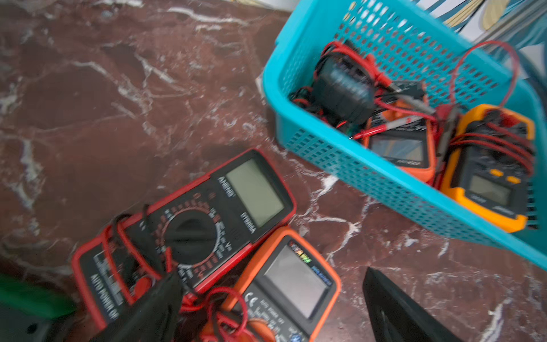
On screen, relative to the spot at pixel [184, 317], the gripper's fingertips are higher.
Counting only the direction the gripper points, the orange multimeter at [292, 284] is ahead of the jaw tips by 4.9 centimetres.
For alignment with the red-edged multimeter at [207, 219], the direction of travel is left.
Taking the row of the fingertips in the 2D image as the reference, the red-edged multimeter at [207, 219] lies above it.
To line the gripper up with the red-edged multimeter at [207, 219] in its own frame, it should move 6.1 centimetres to the left and 3.2 centimetres down.
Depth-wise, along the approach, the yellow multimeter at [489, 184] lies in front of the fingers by 12.4 centimetres.
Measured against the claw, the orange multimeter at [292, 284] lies right.
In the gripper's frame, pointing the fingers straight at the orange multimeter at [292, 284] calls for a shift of 1.8 centimetres to the right and 7.7 centimetres down.
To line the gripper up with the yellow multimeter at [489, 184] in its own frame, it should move 24.5 centimetres to the right and 2.3 centimetres down.
